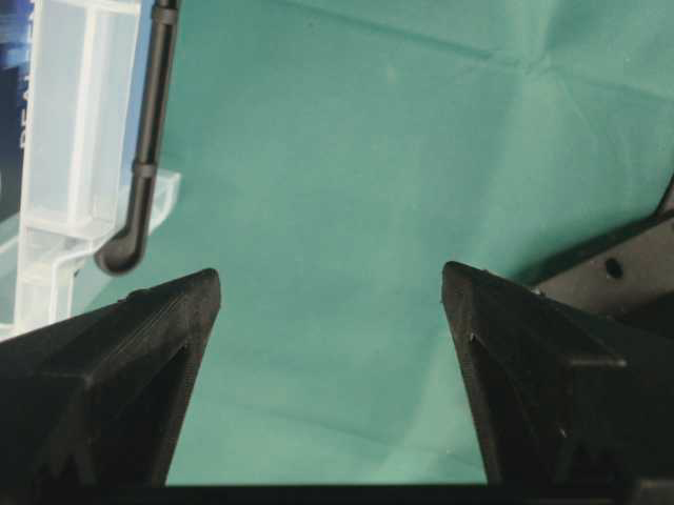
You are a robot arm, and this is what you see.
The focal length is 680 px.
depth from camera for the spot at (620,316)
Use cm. Approximately 36.0 cm.
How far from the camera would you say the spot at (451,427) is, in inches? It's about 16.4 in away.
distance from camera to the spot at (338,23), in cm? It's roughly 33.4 cm from the lens.
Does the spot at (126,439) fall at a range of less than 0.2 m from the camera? yes
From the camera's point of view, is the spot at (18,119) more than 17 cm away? yes
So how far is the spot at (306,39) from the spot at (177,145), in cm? They're about 8.9 cm apart.
